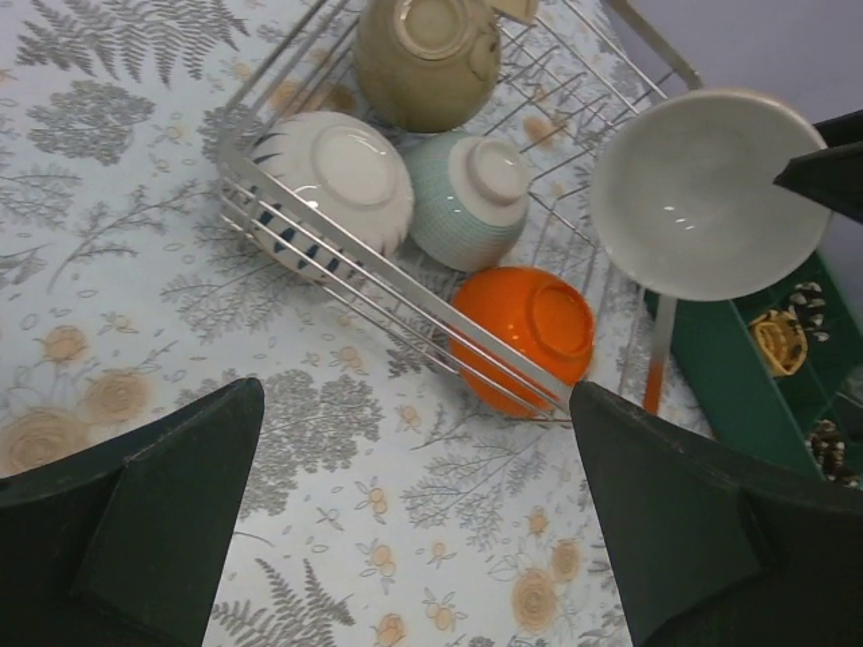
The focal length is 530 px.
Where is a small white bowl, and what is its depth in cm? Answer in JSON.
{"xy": [691, 214], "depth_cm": 30.2}
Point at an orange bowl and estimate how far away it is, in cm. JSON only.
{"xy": [526, 306], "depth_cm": 35.2}
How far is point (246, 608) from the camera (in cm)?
28.8
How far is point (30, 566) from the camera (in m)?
0.062
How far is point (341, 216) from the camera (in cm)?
30.3
